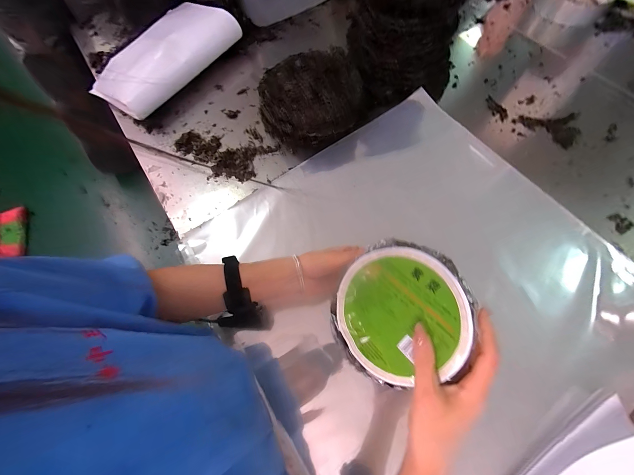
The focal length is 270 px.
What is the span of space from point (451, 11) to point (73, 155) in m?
1.730

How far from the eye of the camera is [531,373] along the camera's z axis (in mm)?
434

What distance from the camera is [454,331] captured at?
0.886 ft

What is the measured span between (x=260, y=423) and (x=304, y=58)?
0.642 meters

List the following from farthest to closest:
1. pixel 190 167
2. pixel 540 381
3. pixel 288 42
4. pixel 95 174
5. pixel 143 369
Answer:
pixel 95 174 > pixel 288 42 > pixel 190 167 > pixel 540 381 > pixel 143 369

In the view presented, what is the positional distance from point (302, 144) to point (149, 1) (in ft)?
1.950

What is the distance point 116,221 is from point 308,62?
1.269 m

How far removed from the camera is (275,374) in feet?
1.368

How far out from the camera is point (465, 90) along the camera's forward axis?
62.2 cm

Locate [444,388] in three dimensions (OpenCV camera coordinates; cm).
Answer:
(12.9, 15.3, 27.1)

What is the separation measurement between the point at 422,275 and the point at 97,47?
3.671 feet

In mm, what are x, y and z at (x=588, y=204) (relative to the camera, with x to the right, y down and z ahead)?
(501, -61, 494)

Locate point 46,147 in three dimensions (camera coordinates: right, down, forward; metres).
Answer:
(-1.367, -0.453, 1.350)

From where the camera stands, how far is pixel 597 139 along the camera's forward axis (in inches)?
21.69

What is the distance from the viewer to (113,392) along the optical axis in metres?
0.199

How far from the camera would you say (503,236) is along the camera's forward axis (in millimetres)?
508

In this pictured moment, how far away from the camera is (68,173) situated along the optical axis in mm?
1394

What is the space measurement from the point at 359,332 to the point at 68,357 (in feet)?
0.894

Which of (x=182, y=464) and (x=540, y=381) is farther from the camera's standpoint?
(x=540, y=381)

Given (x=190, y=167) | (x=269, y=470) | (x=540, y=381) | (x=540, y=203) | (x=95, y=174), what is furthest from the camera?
(x=95, y=174)

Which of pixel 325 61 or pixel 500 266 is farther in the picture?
pixel 325 61

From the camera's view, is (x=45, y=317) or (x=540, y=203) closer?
(x=45, y=317)

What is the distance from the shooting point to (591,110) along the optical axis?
57.8cm
